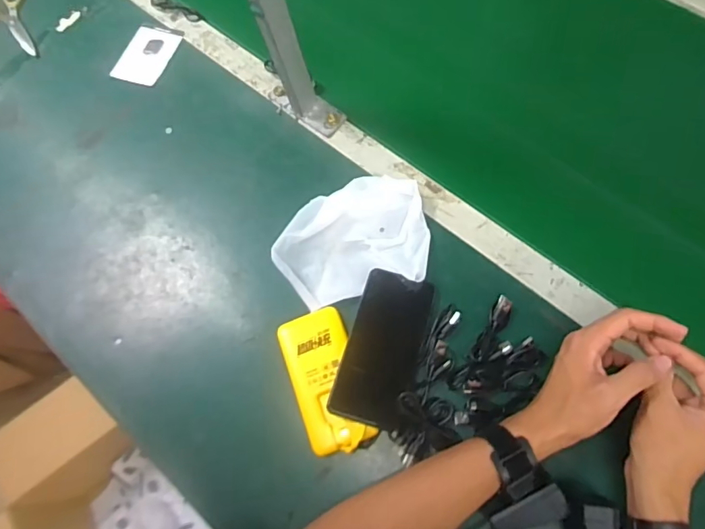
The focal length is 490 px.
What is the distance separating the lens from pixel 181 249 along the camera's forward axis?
58.4cm

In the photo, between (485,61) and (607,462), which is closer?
(607,462)

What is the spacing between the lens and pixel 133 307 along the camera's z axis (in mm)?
563

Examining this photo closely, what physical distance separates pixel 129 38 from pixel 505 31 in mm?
540

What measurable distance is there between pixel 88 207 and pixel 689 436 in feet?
2.218

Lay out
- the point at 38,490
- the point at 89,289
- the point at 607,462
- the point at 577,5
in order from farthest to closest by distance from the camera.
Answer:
1. the point at 38,490
2. the point at 577,5
3. the point at 89,289
4. the point at 607,462

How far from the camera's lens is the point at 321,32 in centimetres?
71.3

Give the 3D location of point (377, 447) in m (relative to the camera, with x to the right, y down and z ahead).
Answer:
(0.025, 0.181, 0.483)

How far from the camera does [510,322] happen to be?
1.646ft

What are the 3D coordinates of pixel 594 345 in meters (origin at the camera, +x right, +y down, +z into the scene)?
(0.210, 0.070, 0.413)

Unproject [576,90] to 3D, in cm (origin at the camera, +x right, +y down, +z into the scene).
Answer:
(34.4, -26.7, 73.3)

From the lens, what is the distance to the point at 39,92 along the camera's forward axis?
26.92 inches

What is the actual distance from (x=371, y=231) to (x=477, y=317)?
14.8 cm

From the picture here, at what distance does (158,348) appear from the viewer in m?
0.542

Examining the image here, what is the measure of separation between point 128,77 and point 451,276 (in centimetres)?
51.1

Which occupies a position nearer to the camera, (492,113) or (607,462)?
(607,462)

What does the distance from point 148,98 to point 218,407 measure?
41.9 cm

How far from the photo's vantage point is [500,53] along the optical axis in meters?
0.728

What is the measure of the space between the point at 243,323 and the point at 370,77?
0.438 metres

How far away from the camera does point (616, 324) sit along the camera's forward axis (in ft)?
1.366

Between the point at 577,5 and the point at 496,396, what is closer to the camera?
the point at 496,396

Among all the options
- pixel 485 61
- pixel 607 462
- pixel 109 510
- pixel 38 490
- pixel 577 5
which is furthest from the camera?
pixel 109 510

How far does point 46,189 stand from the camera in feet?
2.075
